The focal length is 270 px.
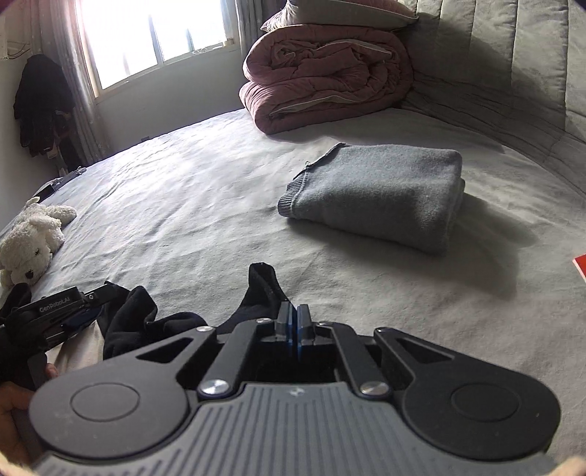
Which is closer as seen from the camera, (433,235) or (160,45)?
(433,235)

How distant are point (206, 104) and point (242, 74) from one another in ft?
1.336

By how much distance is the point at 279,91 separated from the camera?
65.9cm

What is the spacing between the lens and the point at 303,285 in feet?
0.818

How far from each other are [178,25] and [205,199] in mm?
2414

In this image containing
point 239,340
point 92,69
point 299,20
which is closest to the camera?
point 239,340

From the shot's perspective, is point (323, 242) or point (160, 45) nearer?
point (323, 242)

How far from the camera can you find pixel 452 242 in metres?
0.250

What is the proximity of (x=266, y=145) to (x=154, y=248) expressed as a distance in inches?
15.11

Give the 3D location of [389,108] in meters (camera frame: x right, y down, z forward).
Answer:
(0.288, -0.410, 0.721)

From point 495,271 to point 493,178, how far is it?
199 mm

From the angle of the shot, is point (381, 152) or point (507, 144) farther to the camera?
point (507, 144)

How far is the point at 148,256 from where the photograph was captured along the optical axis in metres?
0.333

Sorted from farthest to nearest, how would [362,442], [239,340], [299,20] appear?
[299,20]
[239,340]
[362,442]

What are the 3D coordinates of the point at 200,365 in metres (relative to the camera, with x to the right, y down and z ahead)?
(-0.028, 0.036, 0.071)

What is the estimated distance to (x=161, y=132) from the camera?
6.855ft

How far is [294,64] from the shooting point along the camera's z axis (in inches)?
25.77

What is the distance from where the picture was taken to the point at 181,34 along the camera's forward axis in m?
1.739

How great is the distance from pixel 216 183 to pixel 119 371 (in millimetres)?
457

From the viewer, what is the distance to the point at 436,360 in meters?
0.068

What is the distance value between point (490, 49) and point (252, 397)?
0.701 meters

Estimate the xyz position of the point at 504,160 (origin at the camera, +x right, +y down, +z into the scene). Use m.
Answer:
(0.352, -0.139, 0.342)

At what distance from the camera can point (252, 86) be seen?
2.608 feet
